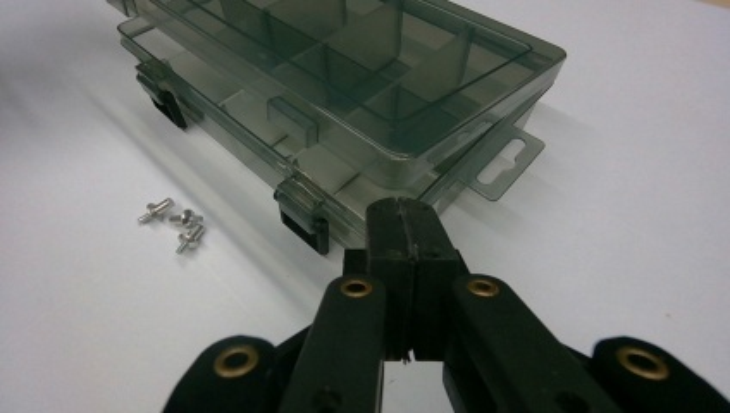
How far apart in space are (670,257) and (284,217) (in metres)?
0.18

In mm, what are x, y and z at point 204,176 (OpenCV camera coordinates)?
(-84, -16, 198)

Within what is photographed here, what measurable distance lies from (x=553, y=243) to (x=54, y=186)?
0.832ft

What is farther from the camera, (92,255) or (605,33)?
(605,33)

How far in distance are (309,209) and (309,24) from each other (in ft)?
0.46

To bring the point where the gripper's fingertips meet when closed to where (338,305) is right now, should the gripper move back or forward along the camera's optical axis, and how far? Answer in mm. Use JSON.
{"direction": "back", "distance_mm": 45}

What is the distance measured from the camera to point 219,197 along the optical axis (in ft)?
0.62

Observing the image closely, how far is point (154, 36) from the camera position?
214 millimetres

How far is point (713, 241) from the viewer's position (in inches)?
6.82

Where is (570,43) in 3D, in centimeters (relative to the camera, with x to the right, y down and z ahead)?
(14.7, -11.5, 26.2)

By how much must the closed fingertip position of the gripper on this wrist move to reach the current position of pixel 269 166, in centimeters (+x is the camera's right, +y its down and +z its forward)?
(-5.1, -2.7, 5.5)

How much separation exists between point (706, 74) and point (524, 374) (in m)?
0.29

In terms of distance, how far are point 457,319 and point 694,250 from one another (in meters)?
0.17

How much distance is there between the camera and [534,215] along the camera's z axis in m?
0.18

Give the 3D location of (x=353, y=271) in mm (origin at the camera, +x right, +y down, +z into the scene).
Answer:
(-2, 14, 84)

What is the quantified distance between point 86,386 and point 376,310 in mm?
140

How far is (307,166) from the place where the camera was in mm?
154

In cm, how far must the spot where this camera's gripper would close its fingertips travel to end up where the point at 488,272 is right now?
7.4

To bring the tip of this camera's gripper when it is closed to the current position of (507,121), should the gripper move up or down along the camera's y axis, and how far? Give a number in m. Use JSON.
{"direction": "up", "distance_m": 0.046}

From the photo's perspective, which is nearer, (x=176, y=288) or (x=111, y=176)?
(x=176, y=288)

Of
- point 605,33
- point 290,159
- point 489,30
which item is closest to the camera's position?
point 290,159

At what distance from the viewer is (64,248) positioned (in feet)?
0.57

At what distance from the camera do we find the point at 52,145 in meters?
0.21

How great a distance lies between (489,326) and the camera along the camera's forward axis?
0.06m

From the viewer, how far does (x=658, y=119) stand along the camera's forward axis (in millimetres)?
218

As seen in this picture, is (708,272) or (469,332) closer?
(469,332)

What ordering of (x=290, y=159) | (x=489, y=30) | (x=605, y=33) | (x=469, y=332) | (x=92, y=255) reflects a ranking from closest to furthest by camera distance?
(x=469, y=332)
(x=290, y=159)
(x=92, y=255)
(x=489, y=30)
(x=605, y=33)
